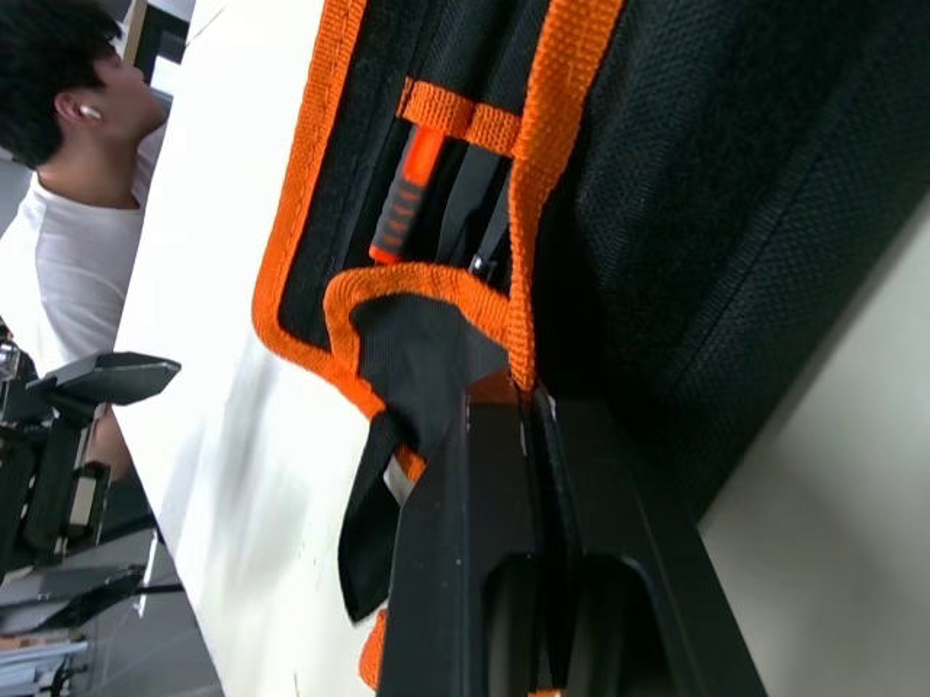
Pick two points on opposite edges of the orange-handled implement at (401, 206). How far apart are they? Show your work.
Real size ≈ 3.4 cm
Edges: (381, 264), (429, 130)
Apparent size = √((429 − 381)² + (264 − 130)²) = 142 px
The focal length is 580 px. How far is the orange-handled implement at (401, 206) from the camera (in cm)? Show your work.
Distance from the camera = focal length × real size ÷ apparent size = 580 × 3.4 ÷ 142 = 13.9 cm
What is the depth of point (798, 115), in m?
0.074
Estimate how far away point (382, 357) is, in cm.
15.5
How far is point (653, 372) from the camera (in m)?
0.089
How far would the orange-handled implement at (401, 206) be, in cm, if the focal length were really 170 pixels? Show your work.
Distance from the camera = focal length × real size ÷ apparent size = 170 × 3.4 ÷ 142 = 4.1 cm
